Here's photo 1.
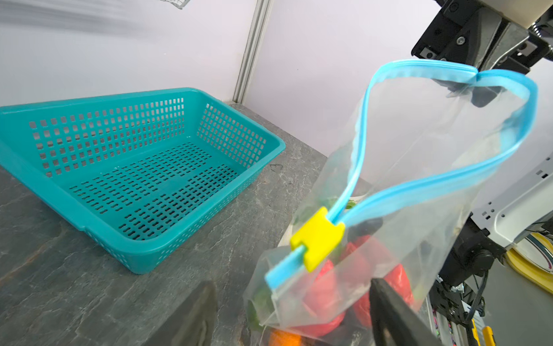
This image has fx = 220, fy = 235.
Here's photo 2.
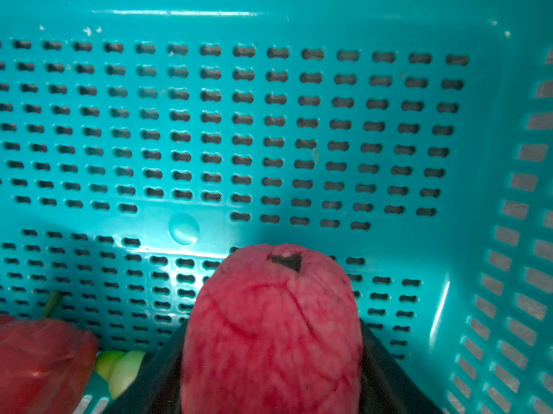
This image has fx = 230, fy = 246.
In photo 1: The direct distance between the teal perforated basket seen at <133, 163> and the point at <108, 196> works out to 8.4 centimeters.
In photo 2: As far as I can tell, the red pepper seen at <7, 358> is 9.7 centimeters from the camera.
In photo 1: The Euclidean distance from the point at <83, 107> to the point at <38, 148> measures 7.3 centimeters.
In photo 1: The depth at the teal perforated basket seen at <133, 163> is 42.4 centimeters.
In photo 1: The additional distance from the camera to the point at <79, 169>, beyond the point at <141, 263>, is 9.9 centimeters.
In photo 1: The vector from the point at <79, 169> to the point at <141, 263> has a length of 20.7 centimeters.
